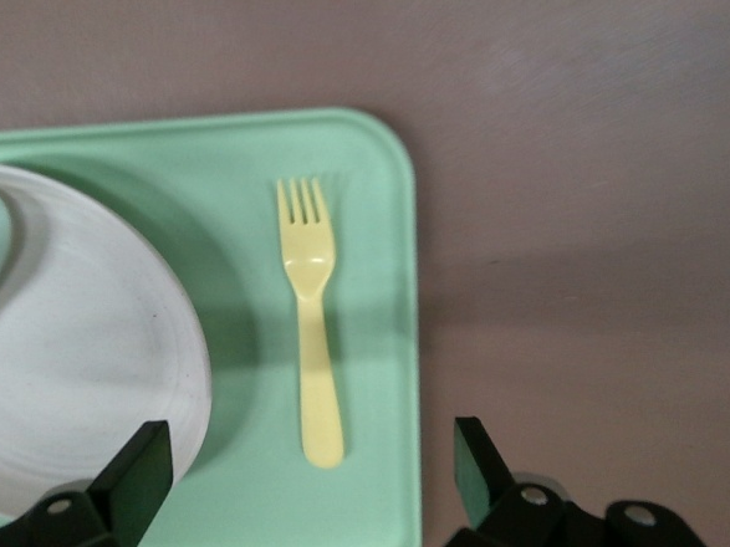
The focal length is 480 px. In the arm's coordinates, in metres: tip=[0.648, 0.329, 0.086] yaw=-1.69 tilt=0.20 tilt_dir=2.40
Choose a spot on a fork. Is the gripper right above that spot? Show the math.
Fork: pixel (310, 310)
Spot straight below the gripper: (341, 323)
Gap right in the picture ~ -0.015 m
Gap up in the picture ~ 0.009 m
Picture right, in the arm's axes = (cos(yaw), sin(yaw)) = (cos(-1.69), sin(-1.69)) = (-0.119, -0.993)
Picture up, in the arm's axes = (-sin(yaw), cos(yaw)) = (0.993, -0.119)
Move = gap right * picture right + gap up * picture up = -0.015 * (-0.119, -0.993) + 0.009 * (0.993, -0.119) = (0.011, 0.014) m
New position = tip + move = (0.648, 0.329) + (0.011, 0.014) = (0.659, 0.343) m
Length of the move = sqrt(0.011**2 + 0.014**2) = 0.018 m
Lined up (within 0.02 m)? 0.018 < 0.02, so yes
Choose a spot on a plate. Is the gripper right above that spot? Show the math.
Plate: pixel (80, 335)
Spot straight below the gripper: (341, 323)
Gap right in the picture ~ -0.139 m
Gap up in the picture ~ -0.009 m
Picture right, in the arm's axes = (cos(yaw), sin(yaw)) = (cos(-1.69), sin(-1.69)) = (-0.119, -0.993)
Picture up, in the arm's axes = (-sin(yaw), cos(yaw)) = (0.993, -0.119)
Move = gap right * picture right + gap up * picture up = -0.139 * (-0.119, -0.993) + (-0.009) * (0.993, -0.119) = (0.008, 0.139) m
New position = tip + move = (0.648, 0.329) + (0.008, 0.139) = (0.656, 0.468) m
Length of the move = sqrt(0.008**2 + 0.139**2) = 0.139 m
Lined up (within 0.02 m)? 0.139 >= 0.02, so no
